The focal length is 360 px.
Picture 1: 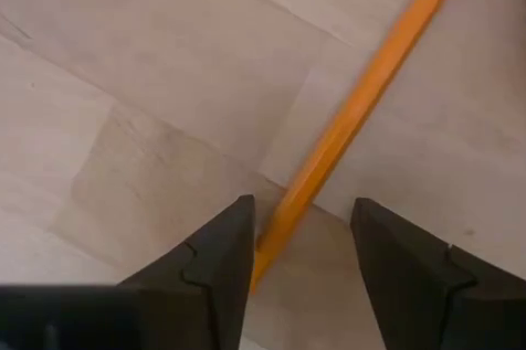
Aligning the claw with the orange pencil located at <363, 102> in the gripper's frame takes 0.015 m to the right and 0.034 m up.
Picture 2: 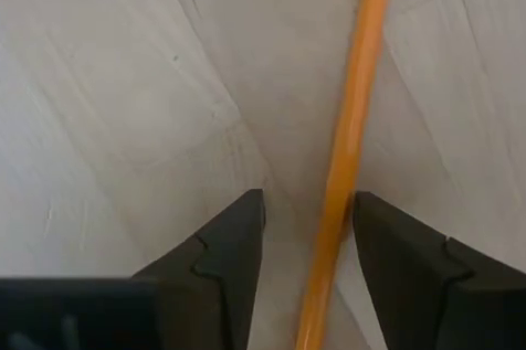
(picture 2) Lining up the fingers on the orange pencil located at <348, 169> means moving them 0.011 m to the right and 0.017 m up.
